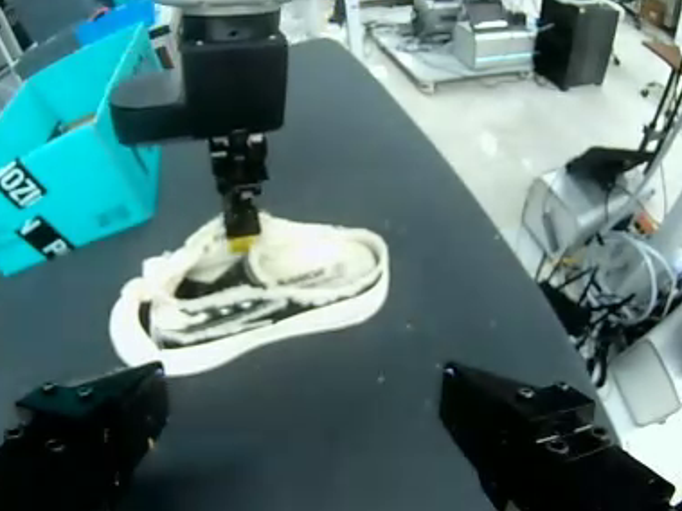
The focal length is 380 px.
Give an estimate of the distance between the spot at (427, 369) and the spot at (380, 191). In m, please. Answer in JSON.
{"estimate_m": 0.21}

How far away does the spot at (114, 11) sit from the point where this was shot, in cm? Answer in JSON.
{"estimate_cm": 106}

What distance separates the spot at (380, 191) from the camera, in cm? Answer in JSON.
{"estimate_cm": 43}

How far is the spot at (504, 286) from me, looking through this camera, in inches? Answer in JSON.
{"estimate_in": 13}

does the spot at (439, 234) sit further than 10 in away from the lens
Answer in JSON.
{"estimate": true}

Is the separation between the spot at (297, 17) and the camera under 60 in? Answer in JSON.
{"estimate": false}

